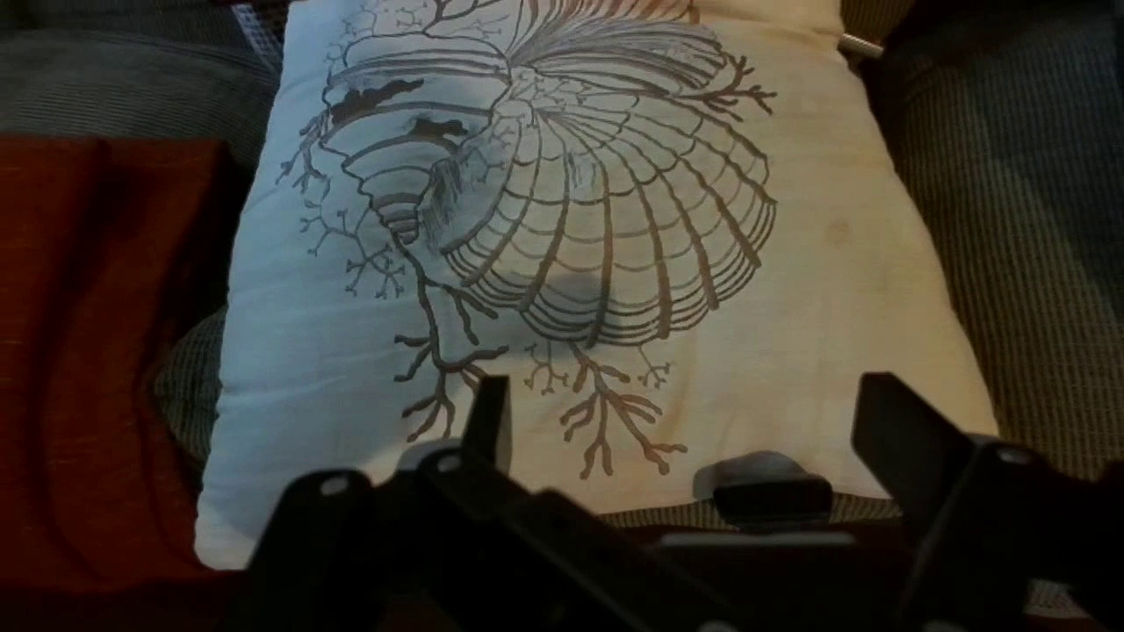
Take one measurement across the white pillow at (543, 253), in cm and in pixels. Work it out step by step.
Physical span ≈ 37.0 cm
Opposite edges: (231, 289), (915, 211)
Span in the image = √((915 - 231)² + (289 - 211)²) = 688 px
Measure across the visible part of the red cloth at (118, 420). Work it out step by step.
Physical span ≈ 36.2 cm
Opposite edges: (118, 140), (118, 588)
Span in the image = 588 - 140 = 448 px
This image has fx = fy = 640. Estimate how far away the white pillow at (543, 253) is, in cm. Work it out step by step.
Distance from the camera = focal length × physical span / span in the image = 640 × 37.0 / 688 = 34.4 cm
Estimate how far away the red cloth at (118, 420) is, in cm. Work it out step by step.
Distance from the camera = focal length × physical span / span in the image = 640 × 36.2 / 448 = 51.7 cm
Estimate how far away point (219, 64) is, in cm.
68.2
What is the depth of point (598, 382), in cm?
31.0
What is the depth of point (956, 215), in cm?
50.9
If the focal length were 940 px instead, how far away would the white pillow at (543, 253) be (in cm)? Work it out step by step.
Distance from the camera = focal length × physical span / span in the image = 940 × 37.0 / 688 = 50.6 cm
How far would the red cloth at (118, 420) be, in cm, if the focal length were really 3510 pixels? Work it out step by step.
Distance from the camera = focal length × physical span / span in the image = 3510 × 36.2 / 448 = 283.6 cm
